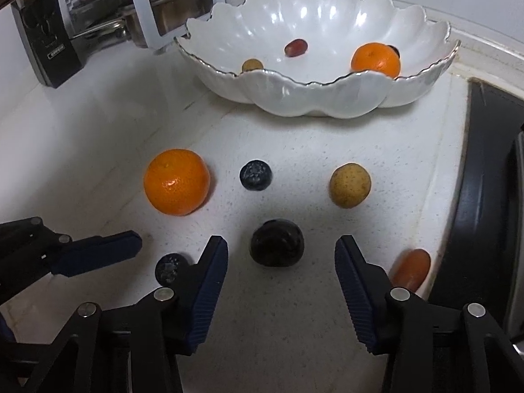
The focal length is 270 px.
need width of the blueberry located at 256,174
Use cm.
~2.2 centimeters
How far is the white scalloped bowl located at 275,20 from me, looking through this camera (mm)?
~336 millimeters
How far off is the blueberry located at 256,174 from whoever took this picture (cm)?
~18.1 centimeters
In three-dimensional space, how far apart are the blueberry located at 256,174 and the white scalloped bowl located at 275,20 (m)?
~0.259 meters
